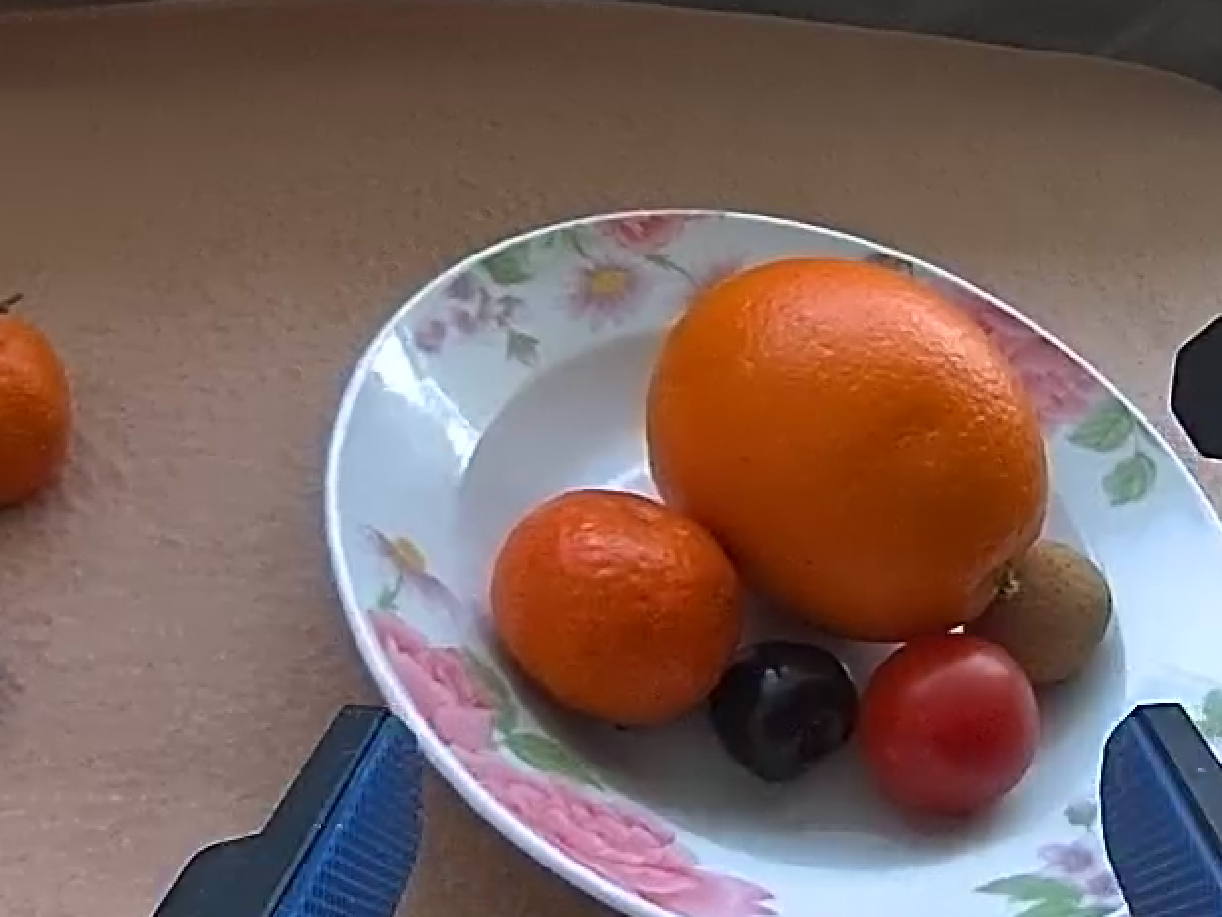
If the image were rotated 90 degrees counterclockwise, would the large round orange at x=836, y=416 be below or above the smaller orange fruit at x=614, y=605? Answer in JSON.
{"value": "above"}
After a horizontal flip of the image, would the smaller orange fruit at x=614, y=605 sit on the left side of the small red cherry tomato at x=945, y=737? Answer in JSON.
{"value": "no"}
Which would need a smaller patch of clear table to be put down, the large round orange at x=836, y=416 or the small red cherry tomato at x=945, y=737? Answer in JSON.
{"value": "the small red cherry tomato"}
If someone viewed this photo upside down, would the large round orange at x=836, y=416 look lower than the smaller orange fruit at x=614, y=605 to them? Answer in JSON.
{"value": "yes"}
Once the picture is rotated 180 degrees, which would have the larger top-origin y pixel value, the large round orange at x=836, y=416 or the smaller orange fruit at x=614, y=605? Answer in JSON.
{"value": "the large round orange"}
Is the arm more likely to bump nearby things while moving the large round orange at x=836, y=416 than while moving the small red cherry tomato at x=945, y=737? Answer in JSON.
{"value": "yes"}
